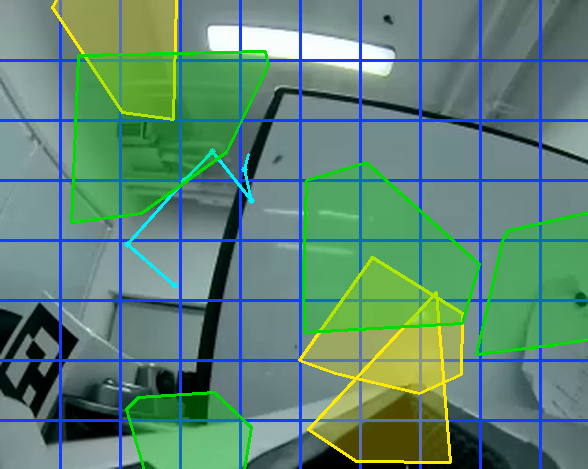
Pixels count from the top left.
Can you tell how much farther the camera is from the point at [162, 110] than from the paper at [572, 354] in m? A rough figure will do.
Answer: 3.0 meters
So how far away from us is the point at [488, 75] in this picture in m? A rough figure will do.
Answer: 1.8 meters
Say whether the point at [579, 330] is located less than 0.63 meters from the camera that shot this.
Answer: Yes
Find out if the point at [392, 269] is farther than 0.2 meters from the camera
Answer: Yes
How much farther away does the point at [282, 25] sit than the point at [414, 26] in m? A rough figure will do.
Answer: 0.3 meters
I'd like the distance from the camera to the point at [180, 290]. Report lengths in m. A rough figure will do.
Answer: 3.7 meters
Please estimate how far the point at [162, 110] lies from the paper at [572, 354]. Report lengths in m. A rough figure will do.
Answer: 4.0 meters
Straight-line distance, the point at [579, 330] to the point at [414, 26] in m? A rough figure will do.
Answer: 2.6 meters
